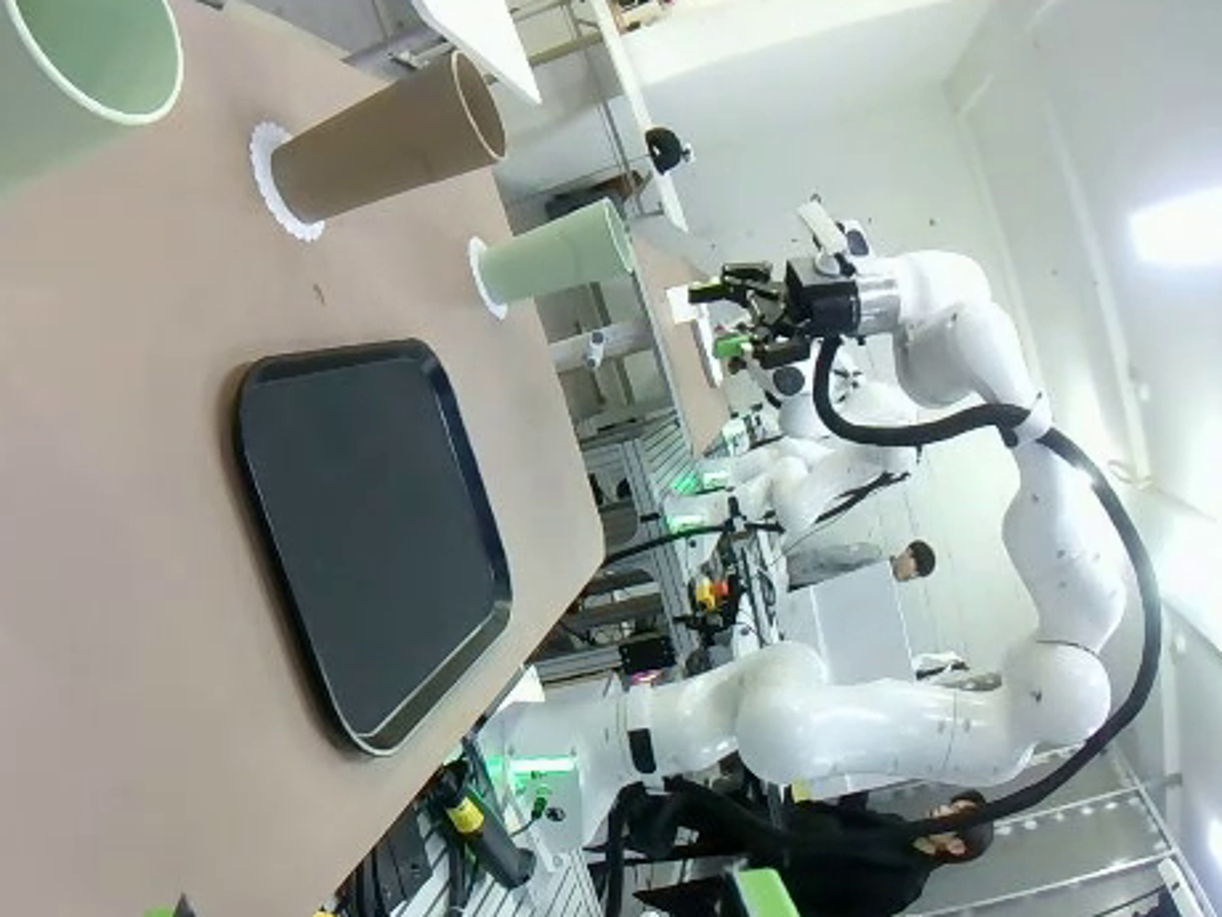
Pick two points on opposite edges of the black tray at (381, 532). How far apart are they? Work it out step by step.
Physical size ≈ 26.0 cm
Edge pixels: (322, 353), (435, 702)
Apparent size = √((435 - 322)² + (702 - 353)²) = 367 px
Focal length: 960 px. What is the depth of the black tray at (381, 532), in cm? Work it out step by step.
Distance from the camera = focal length × physical size / apparent size = 960 × 26.0 / 367 = 68.0 cm
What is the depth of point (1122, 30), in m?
2.449
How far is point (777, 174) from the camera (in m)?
4.608
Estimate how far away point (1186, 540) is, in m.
3.229
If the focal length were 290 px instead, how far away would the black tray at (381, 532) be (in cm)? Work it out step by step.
Distance from the camera = focal length × physical size / apparent size = 290 × 26.0 / 367 = 20.5 cm
